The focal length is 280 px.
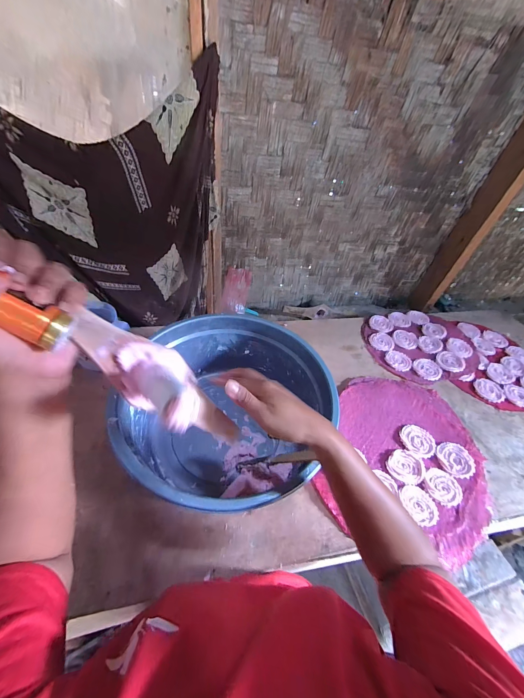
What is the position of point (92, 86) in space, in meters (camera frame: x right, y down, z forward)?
(-0.329, -0.508, 0.547)

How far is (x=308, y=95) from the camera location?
65.7 cm

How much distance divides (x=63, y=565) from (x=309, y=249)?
0.964 meters

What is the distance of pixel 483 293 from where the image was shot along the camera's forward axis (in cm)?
127.2

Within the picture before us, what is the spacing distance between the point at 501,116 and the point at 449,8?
30.6cm

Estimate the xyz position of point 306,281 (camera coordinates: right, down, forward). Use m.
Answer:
(0.168, -0.255, 1.072)

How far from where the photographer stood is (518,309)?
4.034 ft

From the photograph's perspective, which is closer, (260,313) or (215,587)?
(215,587)

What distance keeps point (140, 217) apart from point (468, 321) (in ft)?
3.748

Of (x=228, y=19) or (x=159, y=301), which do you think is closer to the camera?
(x=228, y=19)

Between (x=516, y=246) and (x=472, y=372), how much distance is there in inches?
24.18

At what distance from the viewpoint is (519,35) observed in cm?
62.0

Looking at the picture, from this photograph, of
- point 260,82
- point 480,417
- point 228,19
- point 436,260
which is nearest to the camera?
point 228,19

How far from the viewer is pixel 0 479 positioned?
26.3 centimetres

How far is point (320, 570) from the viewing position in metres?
1.210

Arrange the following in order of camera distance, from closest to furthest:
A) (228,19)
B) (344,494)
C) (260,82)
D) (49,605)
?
(49,605)
(344,494)
(228,19)
(260,82)

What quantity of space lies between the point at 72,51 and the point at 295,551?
39.08 inches

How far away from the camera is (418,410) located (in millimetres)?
742

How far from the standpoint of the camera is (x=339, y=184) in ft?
2.710

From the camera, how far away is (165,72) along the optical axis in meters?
0.560

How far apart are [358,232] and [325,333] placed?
36.1cm

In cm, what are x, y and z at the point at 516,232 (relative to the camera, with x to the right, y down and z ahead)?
(91.3, -41.8, 101.2)

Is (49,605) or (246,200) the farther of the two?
(246,200)
